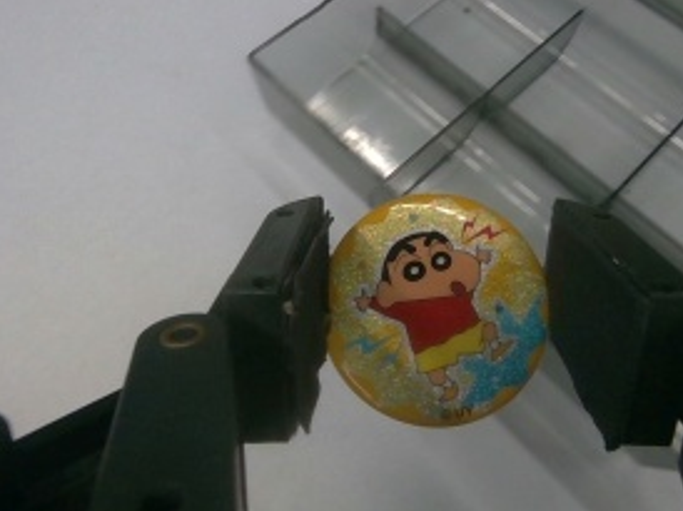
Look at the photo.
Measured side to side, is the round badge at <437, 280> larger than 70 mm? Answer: no
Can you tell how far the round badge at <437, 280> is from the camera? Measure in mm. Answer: 87 mm
